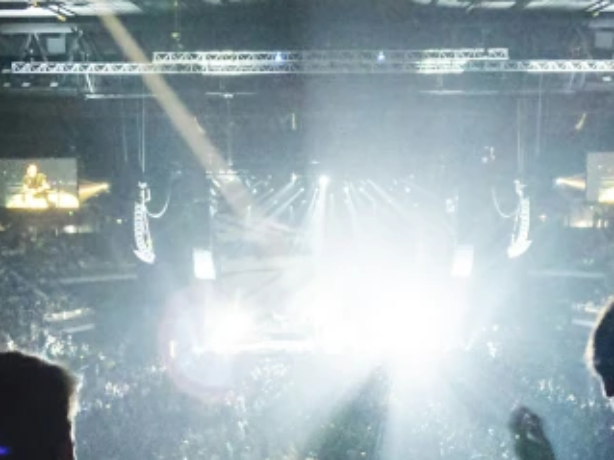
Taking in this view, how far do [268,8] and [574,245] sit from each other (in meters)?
10.3

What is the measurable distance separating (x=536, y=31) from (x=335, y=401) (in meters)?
7.05

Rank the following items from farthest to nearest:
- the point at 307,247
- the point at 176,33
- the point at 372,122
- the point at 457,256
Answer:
the point at 307,247
the point at 457,256
the point at 372,122
the point at 176,33

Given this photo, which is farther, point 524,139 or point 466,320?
point 466,320

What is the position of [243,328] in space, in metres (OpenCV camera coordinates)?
(-1.29, 2.02, 17.95)

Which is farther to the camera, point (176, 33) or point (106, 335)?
point (106, 335)

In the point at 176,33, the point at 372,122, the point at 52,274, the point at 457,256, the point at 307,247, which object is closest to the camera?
the point at 176,33

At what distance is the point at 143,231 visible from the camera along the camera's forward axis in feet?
35.4

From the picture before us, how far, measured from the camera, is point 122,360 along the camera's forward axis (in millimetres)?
14958

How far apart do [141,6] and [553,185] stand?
289 inches

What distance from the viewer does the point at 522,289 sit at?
53.0ft

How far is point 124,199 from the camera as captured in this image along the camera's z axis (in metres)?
11.0

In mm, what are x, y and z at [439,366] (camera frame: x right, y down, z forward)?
(2362, 2435, 15469)

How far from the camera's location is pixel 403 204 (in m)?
15.5

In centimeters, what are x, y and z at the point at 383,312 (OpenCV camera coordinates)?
(149, 162, 1699)

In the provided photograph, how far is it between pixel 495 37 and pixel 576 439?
504cm

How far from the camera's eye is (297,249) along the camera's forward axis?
20.9m

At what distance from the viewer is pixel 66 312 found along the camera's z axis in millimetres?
15382

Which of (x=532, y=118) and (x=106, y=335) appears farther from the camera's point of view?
(x=106, y=335)

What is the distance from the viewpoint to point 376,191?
54.2ft

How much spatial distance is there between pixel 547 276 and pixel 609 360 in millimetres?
15323

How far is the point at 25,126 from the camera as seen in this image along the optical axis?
11377 mm

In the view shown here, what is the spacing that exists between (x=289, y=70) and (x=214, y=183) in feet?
16.3
